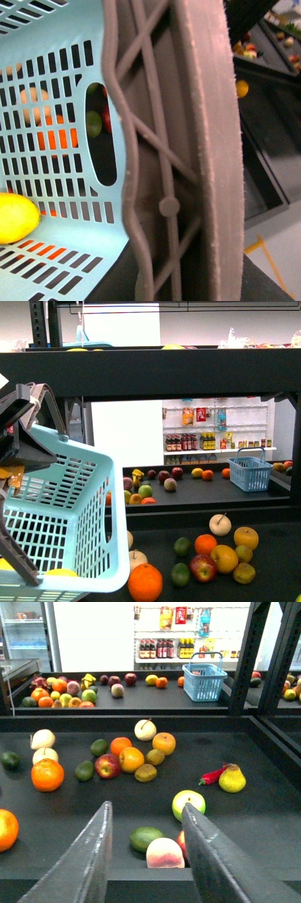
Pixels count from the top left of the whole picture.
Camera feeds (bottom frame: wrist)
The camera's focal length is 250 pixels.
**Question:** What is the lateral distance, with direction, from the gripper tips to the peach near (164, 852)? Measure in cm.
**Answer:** My estimate is 7.0 cm right.

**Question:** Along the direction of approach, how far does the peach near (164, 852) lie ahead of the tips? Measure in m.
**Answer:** Approx. 0.258 m.

